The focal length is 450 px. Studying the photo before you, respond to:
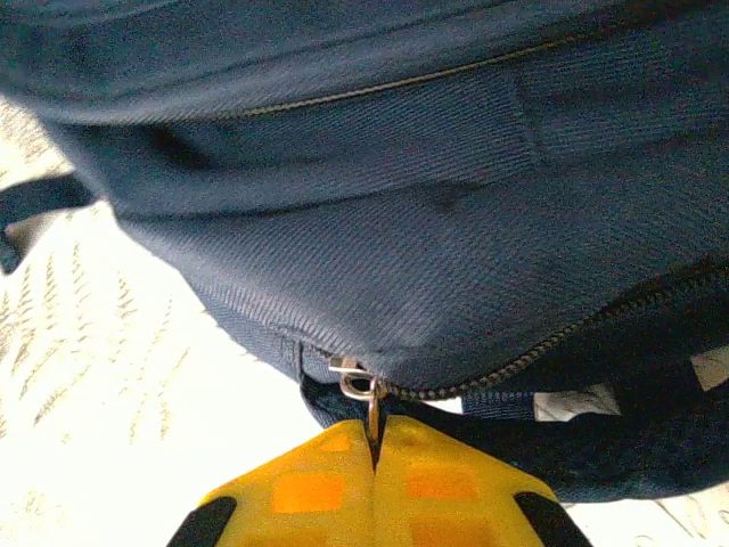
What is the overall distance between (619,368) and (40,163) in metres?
0.310

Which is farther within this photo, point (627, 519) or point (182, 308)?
point (182, 308)

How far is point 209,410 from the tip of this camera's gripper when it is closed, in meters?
0.129

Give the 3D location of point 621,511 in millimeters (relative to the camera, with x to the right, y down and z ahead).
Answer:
(82, 77, 142)

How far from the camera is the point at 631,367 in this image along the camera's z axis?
13.3 centimetres

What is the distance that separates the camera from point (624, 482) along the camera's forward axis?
4.49 inches

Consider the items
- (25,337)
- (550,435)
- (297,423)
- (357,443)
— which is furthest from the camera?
(25,337)

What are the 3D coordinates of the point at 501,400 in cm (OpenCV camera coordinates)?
(4.4, 4.2, 14.5)

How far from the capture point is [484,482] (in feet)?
0.217

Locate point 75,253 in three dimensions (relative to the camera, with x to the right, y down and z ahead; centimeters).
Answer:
(-15.8, -1.1, 23.8)

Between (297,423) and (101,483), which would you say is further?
(101,483)

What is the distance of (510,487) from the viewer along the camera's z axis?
64 millimetres

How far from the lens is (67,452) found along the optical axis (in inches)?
8.69

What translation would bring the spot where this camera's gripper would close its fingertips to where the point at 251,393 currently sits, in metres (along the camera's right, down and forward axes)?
(-0.052, 0.017, 0.099)

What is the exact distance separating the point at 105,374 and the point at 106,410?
18 mm

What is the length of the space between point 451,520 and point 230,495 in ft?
0.103

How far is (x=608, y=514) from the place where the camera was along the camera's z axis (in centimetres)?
14.3

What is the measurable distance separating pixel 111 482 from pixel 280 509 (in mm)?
195

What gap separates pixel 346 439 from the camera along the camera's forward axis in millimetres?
81

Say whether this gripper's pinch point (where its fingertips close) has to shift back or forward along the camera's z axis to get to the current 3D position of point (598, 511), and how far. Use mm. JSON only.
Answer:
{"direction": "forward", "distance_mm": 51}

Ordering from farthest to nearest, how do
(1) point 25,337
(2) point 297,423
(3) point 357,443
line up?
(1) point 25,337 > (2) point 297,423 > (3) point 357,443

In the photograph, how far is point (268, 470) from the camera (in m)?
0.071

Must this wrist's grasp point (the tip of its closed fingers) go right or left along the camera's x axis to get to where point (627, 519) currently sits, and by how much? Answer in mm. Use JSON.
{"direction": "right", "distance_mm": 82}

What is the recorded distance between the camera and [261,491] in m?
0.065

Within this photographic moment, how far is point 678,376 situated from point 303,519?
0.132 metres

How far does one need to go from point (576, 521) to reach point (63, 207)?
0.283 meters

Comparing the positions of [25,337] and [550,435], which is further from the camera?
[25,337]
